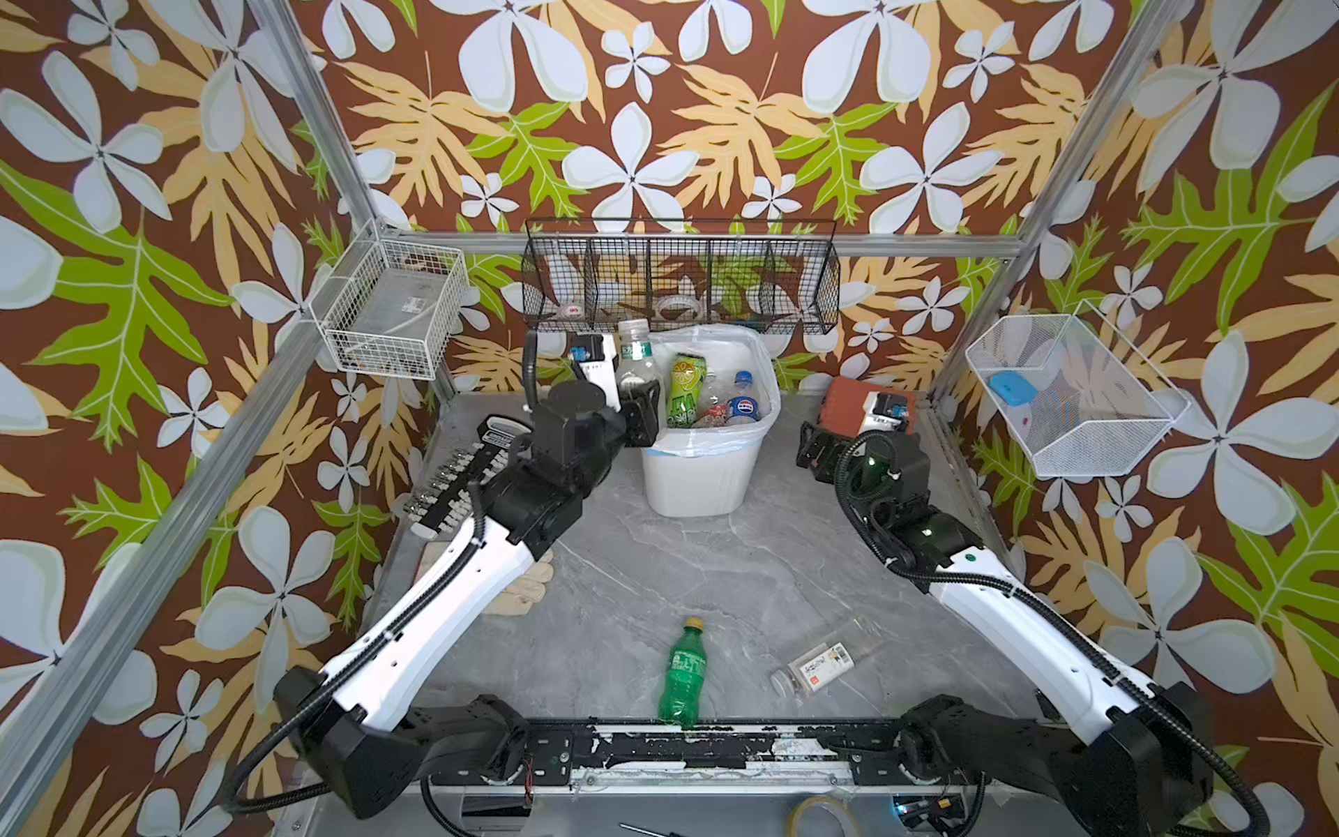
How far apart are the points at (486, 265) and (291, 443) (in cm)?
47.4
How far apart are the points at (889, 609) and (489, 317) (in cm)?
98.0
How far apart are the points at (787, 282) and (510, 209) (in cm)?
52.9
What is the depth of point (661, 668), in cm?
83.6
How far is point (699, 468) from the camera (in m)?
0.88
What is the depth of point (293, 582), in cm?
75.1
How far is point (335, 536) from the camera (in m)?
0.84
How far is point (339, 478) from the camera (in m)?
0.86
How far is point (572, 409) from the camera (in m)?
0.48
